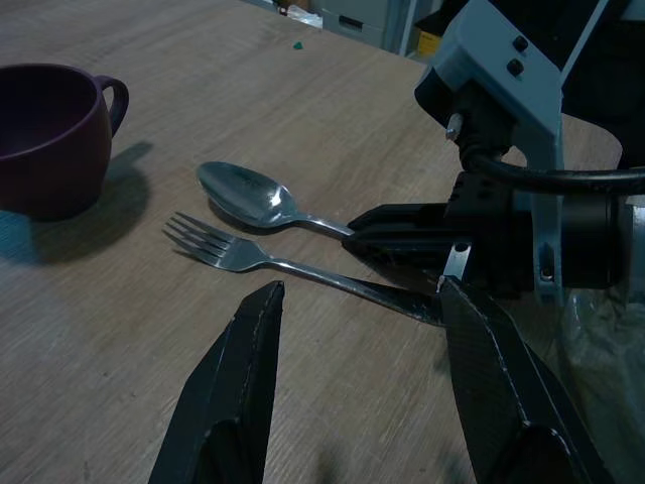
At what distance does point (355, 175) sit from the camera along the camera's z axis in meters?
0.283

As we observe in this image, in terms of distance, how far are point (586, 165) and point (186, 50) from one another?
0.361 metres

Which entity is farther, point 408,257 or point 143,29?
point 143,29

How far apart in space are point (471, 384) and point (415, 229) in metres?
0.129

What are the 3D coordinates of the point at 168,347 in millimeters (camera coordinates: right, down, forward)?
(-75, 51, 195)

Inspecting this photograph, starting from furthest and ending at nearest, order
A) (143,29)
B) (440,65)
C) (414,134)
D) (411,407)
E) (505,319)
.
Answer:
1. (143,29)
2. (414,134)
3. (411,407)
4. (440,65)
5. (505,319)

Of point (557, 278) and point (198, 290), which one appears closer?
point (557, 278)

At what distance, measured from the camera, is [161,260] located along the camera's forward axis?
228mm

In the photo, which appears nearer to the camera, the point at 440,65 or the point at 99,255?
the point at 440,65

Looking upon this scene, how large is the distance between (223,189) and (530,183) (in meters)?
0.185

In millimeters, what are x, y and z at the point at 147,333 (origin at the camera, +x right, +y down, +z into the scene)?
(-87, 45, 200)

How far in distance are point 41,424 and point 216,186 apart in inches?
5.84

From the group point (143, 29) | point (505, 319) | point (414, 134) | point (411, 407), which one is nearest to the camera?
point (505, 319)

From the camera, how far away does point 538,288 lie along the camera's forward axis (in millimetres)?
170

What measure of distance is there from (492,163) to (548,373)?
0.071 metres

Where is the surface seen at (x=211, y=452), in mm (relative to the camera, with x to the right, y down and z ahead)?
(-19, 34, 66)

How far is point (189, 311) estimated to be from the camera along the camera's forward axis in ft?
0.684

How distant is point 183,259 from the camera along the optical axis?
229mm

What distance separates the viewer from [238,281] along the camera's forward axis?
22.2 centimetres

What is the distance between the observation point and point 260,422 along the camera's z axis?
0.076 meters

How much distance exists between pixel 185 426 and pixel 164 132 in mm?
285

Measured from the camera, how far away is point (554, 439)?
0.067m

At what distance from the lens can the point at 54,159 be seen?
0.204 meters
